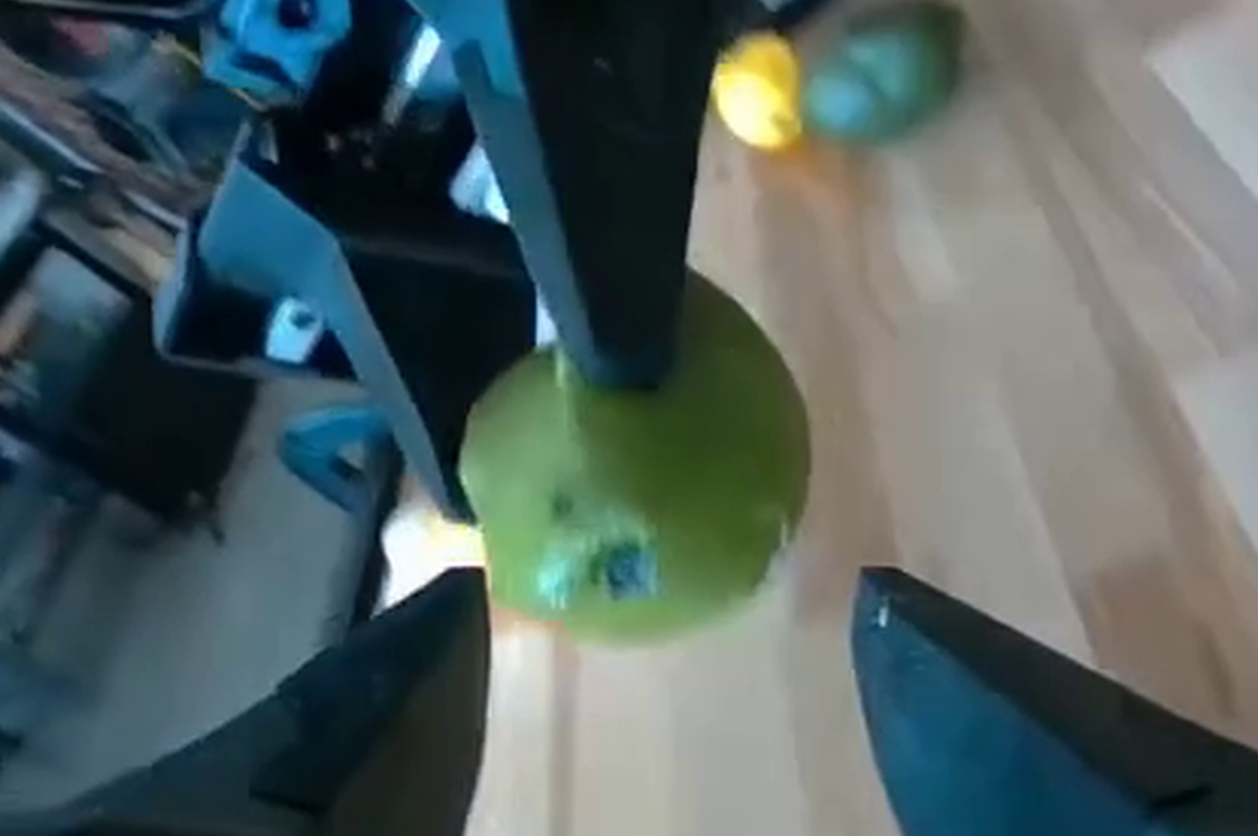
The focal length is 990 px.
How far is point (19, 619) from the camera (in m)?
3.352
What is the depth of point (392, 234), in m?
0.165
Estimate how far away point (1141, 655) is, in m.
0.238
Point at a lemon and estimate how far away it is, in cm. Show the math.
Location: (759, 71)
Endpoints: (757, 34), (757, 146)
Size in the image = 146 - 34 = 112 px
Actual size ~ 5.2 cm
Distance from the camera = focal length * actual size / size in the image = 990 * 5.2 / 112 = 46.0 cm
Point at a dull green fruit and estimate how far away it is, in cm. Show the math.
Location: (632, 486)
Endpoints: (488, 556), (798, 398)
Size in the image = sqrt((798 - 488)**2 + (556 - 398)**2) = 348 px
Actual size ~ 4.5 cm
Distance from the camera = focal length * actual size / size in the image = 990 * 4.5 / 348 = 12.8 cm
